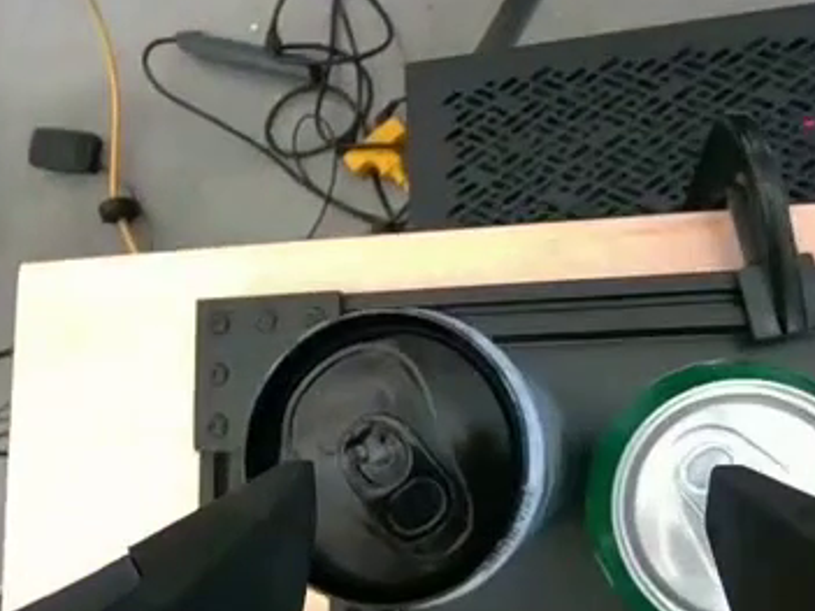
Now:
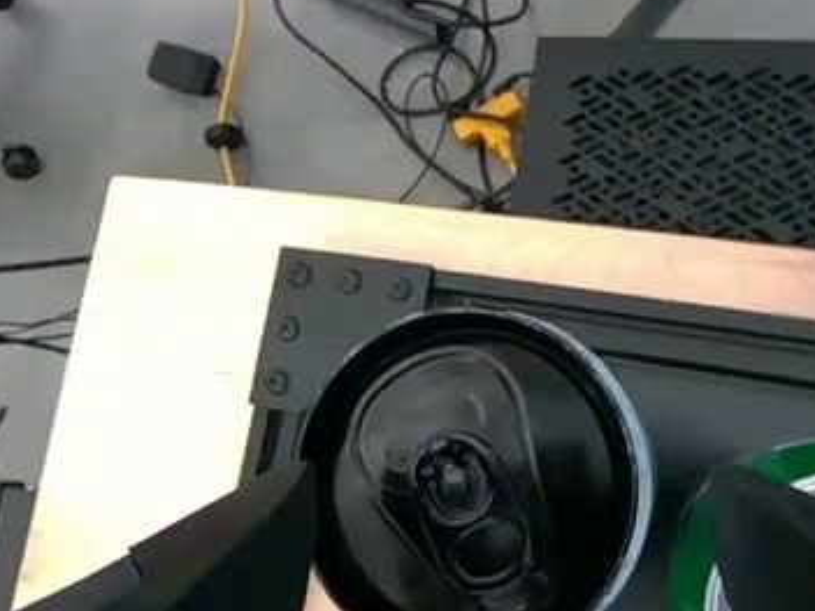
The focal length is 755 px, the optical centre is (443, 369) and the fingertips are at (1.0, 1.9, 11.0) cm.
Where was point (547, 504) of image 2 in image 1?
[458, 460]
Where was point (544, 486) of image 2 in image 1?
[453, 446]
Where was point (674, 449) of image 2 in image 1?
[577, 407]
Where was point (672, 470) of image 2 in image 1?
[580, 426]
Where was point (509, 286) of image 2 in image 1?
[413, 296]
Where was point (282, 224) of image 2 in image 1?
[194, 279]
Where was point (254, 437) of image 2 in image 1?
[205, 481]
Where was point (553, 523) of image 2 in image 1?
[465, 474]
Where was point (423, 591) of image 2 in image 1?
[369, 554]
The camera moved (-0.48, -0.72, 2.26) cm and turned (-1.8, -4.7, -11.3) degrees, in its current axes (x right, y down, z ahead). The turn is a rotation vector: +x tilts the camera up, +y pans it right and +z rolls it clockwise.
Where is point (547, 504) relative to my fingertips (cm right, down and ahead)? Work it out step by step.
Match in image 1: (458, 460)
Lens distortion: small
Without the rotation = (458, 460) rotated by (1.8, 4.7, 11.3) degrees = (504, 444)
Shift in y = 444 - 504 = -60 px
Pixels from centre = 444 - 369 = 75 px
Depth = (focal length · move down - pixels from centre · move ahead) / shift = (755 · (-0.72) - 75 · 2.26) / (-60) = (-543.6 - 169.5) / (-60) = -713.1 / (-60) = 11.9 cm
Right of the camera = (x - centre x) · depth / focal length = (547 - 443) · 11.9 / 755 = 1.6 cm
Down from the camera = (y - centre y) · depth / focal length = (504 - 369) · 11.9 / 755 = 2.1 cm
From the fingertips = (right, down, depth) - fingertips = (1.6, 2.1, 11.9) - (1.0, 1.9, 11.0) = (0.6, 0.2, 0.9) cm
Between the fingers? maybe
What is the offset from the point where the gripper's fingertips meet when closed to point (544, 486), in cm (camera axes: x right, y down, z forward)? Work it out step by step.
Match in image 1: (453, 446)
Lens distortion: small
Without the rotation = (453, 446) rotated by (1.8, 4.7, 11.3) degrees = (502, 429)
Shift in y = 429 - 486 = -57 px
Pixels from centre = 429 - 369 = 60 px
Depth = (focal length · move down - pixels from centre · move ahead) / shift = (755 · (-0.72) - 60 · 2.26) / (-57) = (-543.6 - 135.6) / (-57) = -679.2 / (-57) = 11.9 cm
Right of the camera = (x - centre x) · depth / focal length = (544 - 443) · 11.9 / 755 = 1.6 cm
Down from the camera = (y - centre y) · depth / focal length = (486 - 369) · 11.9 / 755 = 1.8 cm
From the fingertips = (right, down, depth) - fingertips = (1.6, 1.8, 11.9) - (1.0, 1.9, 11.0) = (0.6, -0.1, 0.9) cm
Between the fingers? maybe
